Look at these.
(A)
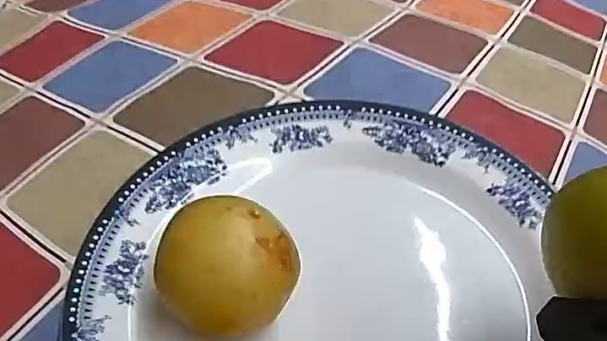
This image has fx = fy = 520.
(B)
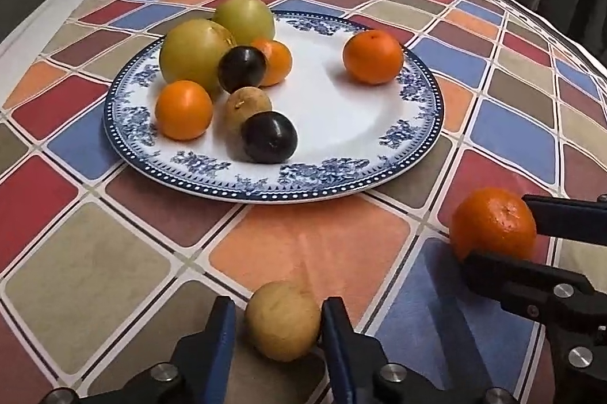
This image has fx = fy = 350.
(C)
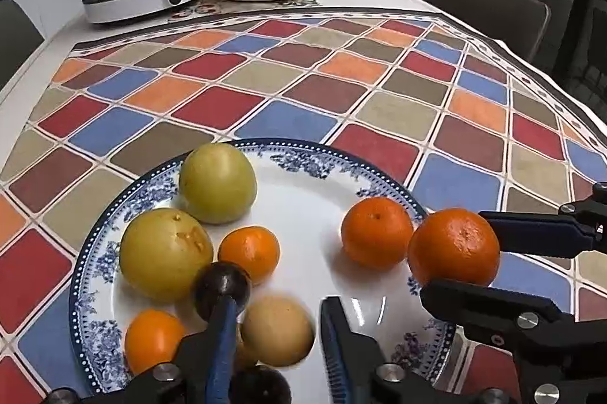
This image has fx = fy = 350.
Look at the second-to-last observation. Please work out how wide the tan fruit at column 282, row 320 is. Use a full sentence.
The physical width of the tan fruit at column 282, row 320 comes out to 2.4 cm.

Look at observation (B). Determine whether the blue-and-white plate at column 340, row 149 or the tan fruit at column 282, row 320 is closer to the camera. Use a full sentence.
Weighing the blue-and-white plate at column 340, row 149 against the tan fruit at column 282, row 320 for camera distance, the nearer is the tan fruit.

